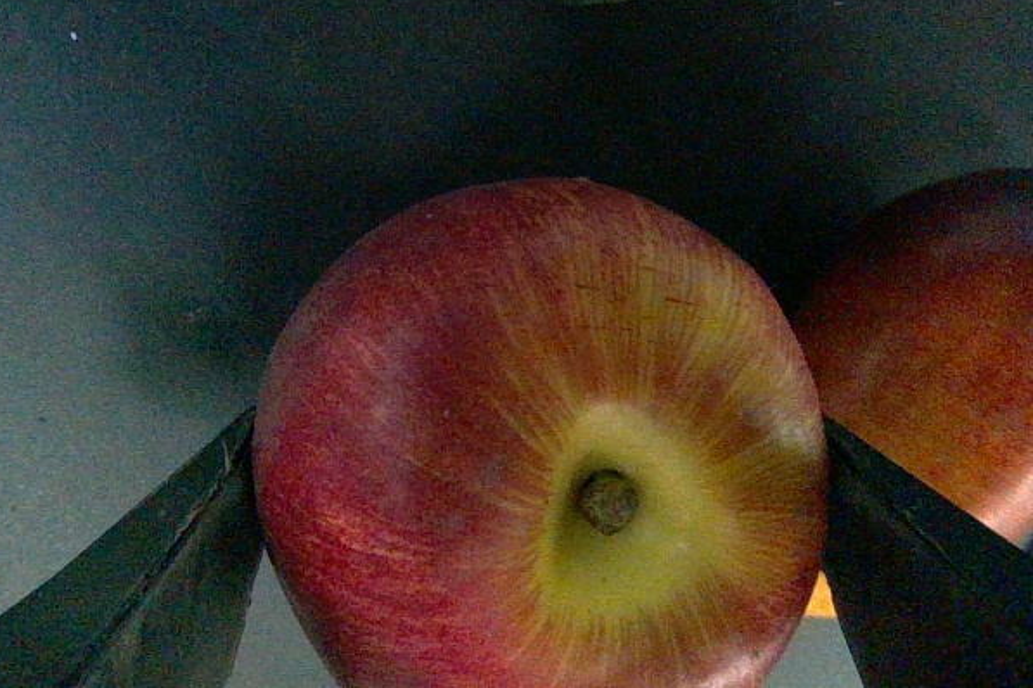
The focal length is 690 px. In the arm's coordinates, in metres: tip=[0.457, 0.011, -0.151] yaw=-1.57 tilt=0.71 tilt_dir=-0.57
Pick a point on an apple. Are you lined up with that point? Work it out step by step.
Apple: at (540, 448)
Where the gripper would land if lowered vertically: (533, 435)
Error right in the image ≈ -0.012 m
Error up in the image ≈ 0.003 m
Image right, in the arm's axes = (cos(yaw), sin(yaw)) = (cos(-1.57), sin(-1.57)) = (0.001, -1.000)
Image up, in the arm's axes = (-sin(yaw), cos(yaw)) = (1.000, 0.001)
Move = error right * image right + error up * image up = -0.012 * (0.001, -1.000) + 0.003 * (1.000, 0.001) = (0.003, 0.012) m
Target = tip + move = (0.457, 0.011) + (0.003, 0.012) = (0.460, 0.023) m
Length of the move = sqrt(0.003^2 + 0.012^2) = 0.012 m
Lined up (within 0.02 m)? 0.012 < 0.02, so yes
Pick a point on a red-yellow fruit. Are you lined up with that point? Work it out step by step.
Red-yellow fruit: at (938, 334)
Where the gripper would land if lowered vertically: (533, 435)
Error right in the image ≈ 0.070 m
Error up in the image ≈ 0.016 m
Image right, in the arm's axes = (cos(yaw), sin(yaw)) = (cos(-1.57), sin(-1.57)) = (0.001, -1.000)
Image up, in the arm's axes = (-sin(yaw), cos(yaw)) = (1.000, 0.001)
Move = error right * image right + error up * image up = 0.070 * (0.001, -1.000) + 0.016 * (1.000, 0.001) = (0.016, -0.070) m
Target = tip + move = (0.457, 0.011) + (0.016, -0.070) = (0.473, -0.059) m
Length of the move = sqrt(0.016^2 + (-0.070)^2) = 0.072 m
Lined up (within 0.02 m)? 0.072 >= 0.02, so no
